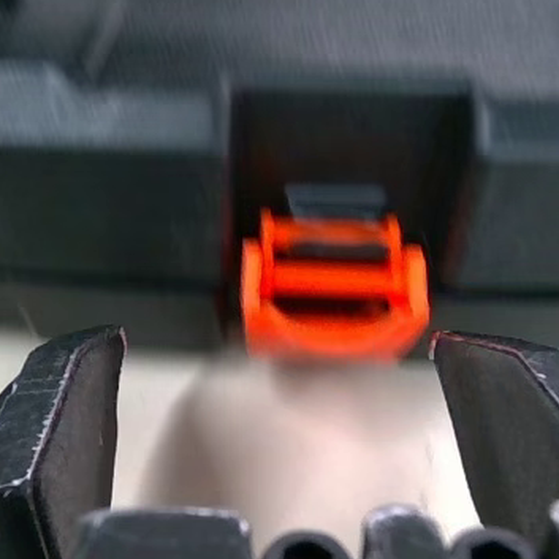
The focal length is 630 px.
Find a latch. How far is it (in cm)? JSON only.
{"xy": [334, 289], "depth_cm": 9.7}
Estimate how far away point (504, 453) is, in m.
0.079
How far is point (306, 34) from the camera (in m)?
0.097
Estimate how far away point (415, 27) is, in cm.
9.8
